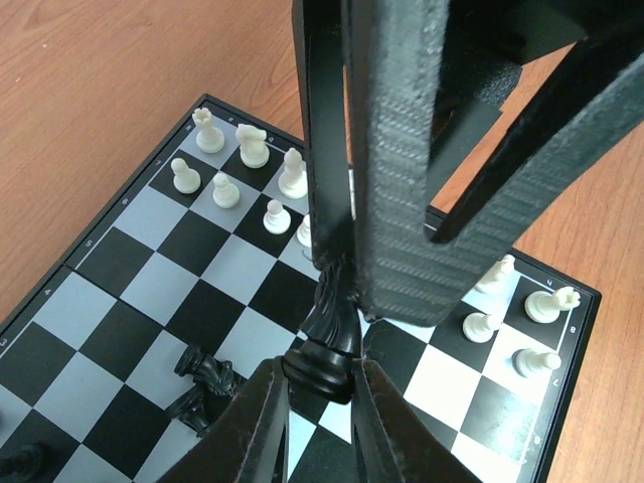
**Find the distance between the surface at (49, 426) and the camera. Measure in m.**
0.190 m

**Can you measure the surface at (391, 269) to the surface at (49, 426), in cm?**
20.7 cm

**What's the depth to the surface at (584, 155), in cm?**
6.4 cm

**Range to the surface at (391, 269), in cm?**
6.5 cm

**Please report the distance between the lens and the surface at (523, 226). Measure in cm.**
6.7 cm

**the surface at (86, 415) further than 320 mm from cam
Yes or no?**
no

